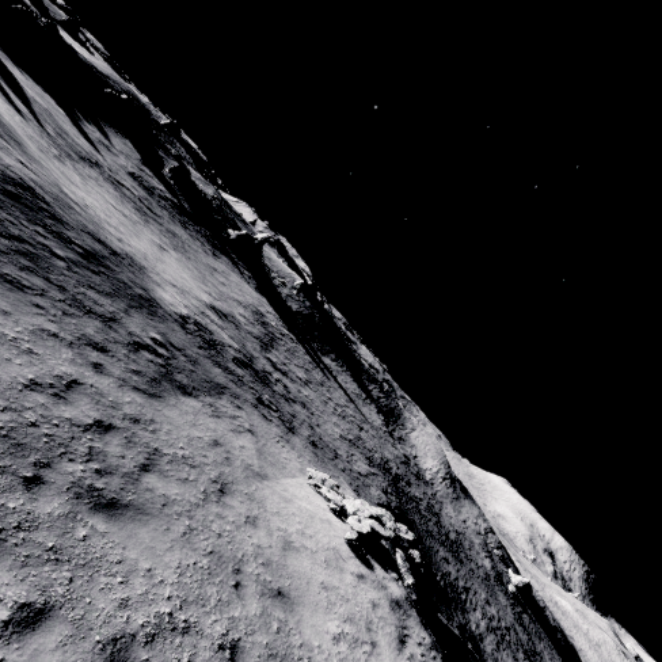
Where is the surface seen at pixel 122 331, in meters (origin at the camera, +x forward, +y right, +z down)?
(12.84, -5.82, 0.04)

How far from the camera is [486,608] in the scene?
132 ft

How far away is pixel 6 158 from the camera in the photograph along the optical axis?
14010 mm

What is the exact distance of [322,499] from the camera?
52.1 ft

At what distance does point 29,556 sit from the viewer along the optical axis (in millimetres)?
5786

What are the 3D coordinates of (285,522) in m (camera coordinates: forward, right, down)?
(11.90, -1.20, 5.24)

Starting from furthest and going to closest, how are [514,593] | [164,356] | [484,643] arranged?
[514,593]
[484,643]
[164,356]

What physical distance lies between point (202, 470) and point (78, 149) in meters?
29.7

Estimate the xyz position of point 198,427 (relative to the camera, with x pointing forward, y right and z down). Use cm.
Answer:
(1228, -359, 269)

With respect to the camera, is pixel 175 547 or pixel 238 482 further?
pixel 238 482

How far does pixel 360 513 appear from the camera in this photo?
50.8 ft

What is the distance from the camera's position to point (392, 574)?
46.3 feet

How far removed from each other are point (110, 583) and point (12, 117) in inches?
939

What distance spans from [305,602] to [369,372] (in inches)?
2606

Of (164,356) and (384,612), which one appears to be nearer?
(384,612)

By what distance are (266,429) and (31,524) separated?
11735mm

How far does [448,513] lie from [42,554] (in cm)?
5619

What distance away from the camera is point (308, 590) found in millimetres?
10159

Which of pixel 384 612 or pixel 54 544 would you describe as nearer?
pixel 54 544

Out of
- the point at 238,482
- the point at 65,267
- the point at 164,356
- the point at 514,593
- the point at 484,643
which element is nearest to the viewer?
the point at 238,482

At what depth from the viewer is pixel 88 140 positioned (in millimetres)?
37146

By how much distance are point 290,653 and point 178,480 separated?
13.3ft

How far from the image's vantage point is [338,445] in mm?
32707
